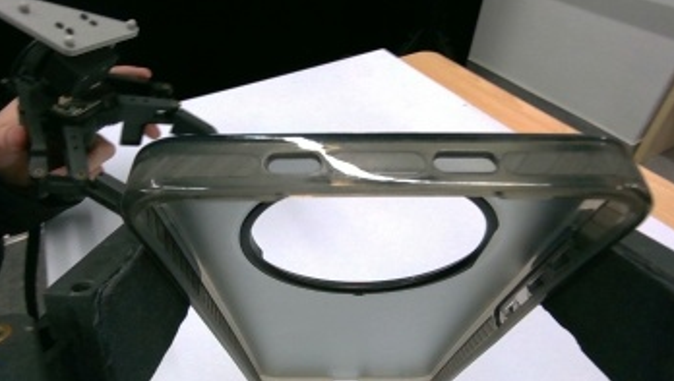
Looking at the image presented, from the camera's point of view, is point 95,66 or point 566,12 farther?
point 566,12

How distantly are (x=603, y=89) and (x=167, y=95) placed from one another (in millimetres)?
1548

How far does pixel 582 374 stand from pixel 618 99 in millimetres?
1446

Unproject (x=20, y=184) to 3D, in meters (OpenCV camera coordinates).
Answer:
(-0.246, -0.005, 0.319)

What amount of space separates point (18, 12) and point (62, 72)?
4.0 centimetres

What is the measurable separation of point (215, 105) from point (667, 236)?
0.51m

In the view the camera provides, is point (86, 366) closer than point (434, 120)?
Yes

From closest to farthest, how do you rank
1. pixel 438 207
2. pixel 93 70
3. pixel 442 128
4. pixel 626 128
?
pixel 93 70 < pixel 438 207 < pixel 442 128 < pixel 626 128

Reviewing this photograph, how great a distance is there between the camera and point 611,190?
0.06 meters

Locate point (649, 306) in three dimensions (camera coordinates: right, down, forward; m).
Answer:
(0.050, 0.018, 0.067)

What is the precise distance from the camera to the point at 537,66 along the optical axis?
1.64 m

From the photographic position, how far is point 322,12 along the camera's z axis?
120.8 centimetres

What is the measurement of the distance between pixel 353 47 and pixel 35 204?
119.1cm

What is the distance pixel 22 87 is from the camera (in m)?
0.28

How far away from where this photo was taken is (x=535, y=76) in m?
1.66

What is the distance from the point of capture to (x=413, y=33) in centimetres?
163.8

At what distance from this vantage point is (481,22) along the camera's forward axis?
1.78 m

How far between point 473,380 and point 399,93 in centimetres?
39.1

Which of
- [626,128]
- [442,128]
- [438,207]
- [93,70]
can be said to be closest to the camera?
[93,70]

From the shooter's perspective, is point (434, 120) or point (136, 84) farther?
point (434, 120)

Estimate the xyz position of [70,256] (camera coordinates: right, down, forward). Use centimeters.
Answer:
(-23.4, 5.8, 36.3)

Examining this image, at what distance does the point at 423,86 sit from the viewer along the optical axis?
23.24 inches

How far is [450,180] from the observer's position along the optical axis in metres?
0.06
